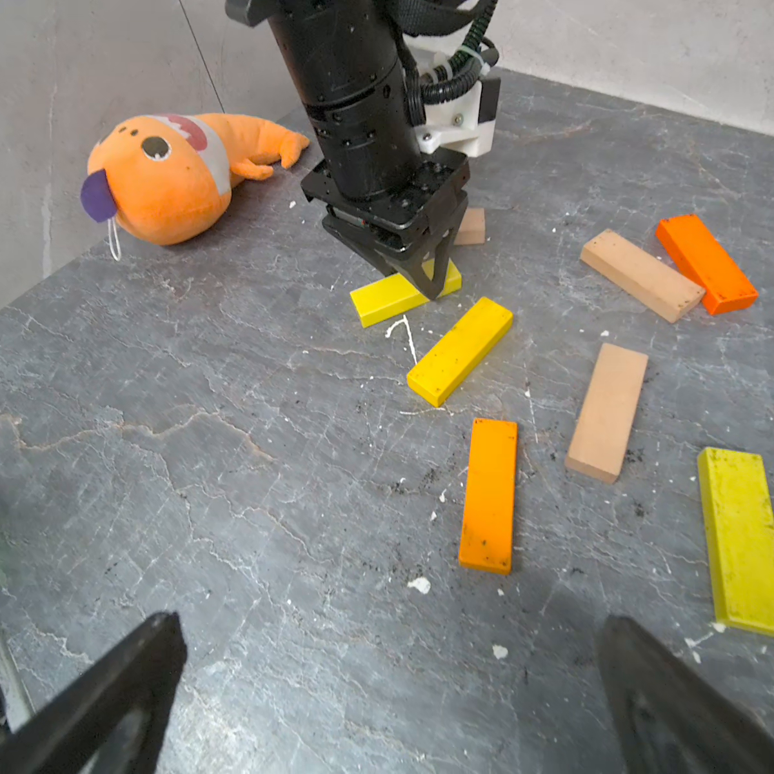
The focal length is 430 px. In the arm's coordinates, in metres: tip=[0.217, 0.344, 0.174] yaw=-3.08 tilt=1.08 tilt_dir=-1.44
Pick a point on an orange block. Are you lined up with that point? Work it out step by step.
Orange block: at (491, 495)
Spot straight below the gripper: (436, 682)
Gap right in the image ≈ 0.037 m
Gap up in the image ≈ 0.088 m
Image right, in the arm's axes = (cos(yaw), sin(yaw)) = (cos(-3.08), sin(-3.08)) = (-0.998, -0.062)
Image up, in the arm's axes = (-sin(yaw), cos(yaw)) = (0.062, -0.998)
Move = gap right × image right + gap up × image up = 0.037 × (-0.998, -0.062) + 0.088 × (0.062, -0.998) = (-0.031, -0.090) m
New position = tip + move = (0.217, 0.344) + (-0.031, -0.090) = (0.186, 0.254) m
Distance to move = √((-0.031)² + (-0.090)²) = 0.095 m
Lined up (within 0.02 m)? 0.095 ≥ 0.02, so no
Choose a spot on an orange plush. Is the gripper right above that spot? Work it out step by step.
Orange plush: at (162, 181)
Spot straight below the gripper: (436, 682)
Gap right in the image ≈ -0.218 m
Gap up in the image ≈ 0.341 m
Image right, in the arm's axes = (cos(yaw), sin(yaw)) = (cos(-3.08), sin(-3.08)) = (-0.998, -0.062)
Image up, in the arm's axes = (-sin(yaw), cos(yaw)) = (0.062, -0.998)
Move = gap right × image right + gap up × image up = -0.218 × (-0.998, -0.062) + 0.341 × (0.062, -0.998) = (0.239, -0.327) m
New position = tip + move = (0.217, 0.344) + (0.239, -0.327) = (0.456, 0.017) m
Distance to move = √(0.239² + (-0.327)²) = 0.405 m
Lined up (within 0.02 m)? 0.405 ≥ 0.02, so no
